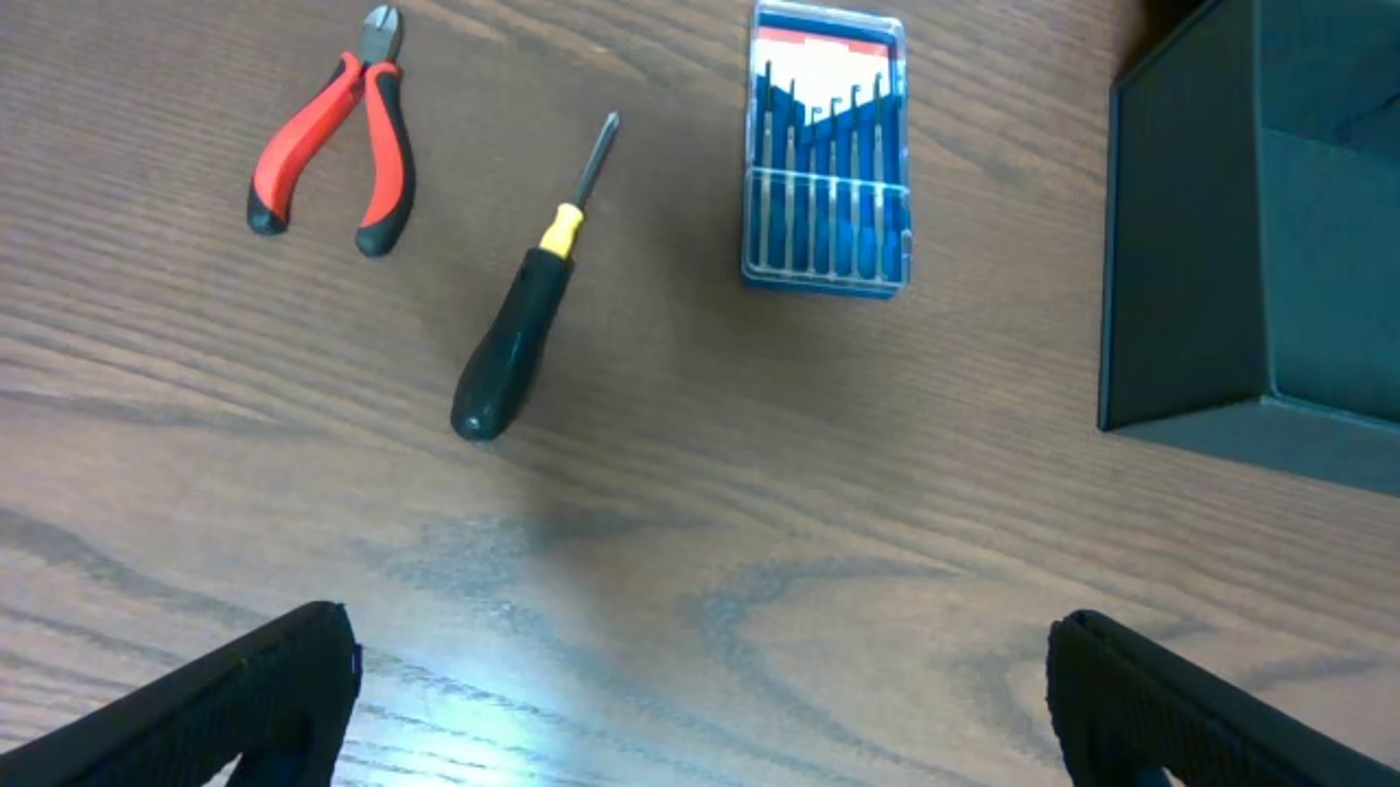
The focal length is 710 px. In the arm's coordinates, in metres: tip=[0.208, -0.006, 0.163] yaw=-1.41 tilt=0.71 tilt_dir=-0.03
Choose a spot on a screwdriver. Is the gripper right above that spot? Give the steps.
Screwdriver: at (497, 374)
Where the gripper would land: (625, 597)
Gap right in the image: about -0.049 m
Gap up in the image: about 0.078 m
Image right, in the arm's axes = (cos(yaw), sin(yaw)) = (cos(-1.41), sin(-1.41)) = (0.160, -0.987)
Image up, in the arm's axes = (-sin(yaw), cos(yaw)) = (0.987, 0.160)
Move = gap right * image right + gap up * image up = -0.049 * (0.160, -0.987) + 0.078 * (0.987, 0.160) = (0.069, 0.061) m
Goal = tip + move = (0.208, -0.006) + (0.069, 0.061) = (0.277, 0.055) m
Distance to move = sqrt(0.069^2 + 0.061^2) = 0.092 m
Lined up (within 0.02 m)? 0.092 >= 0.02, so no
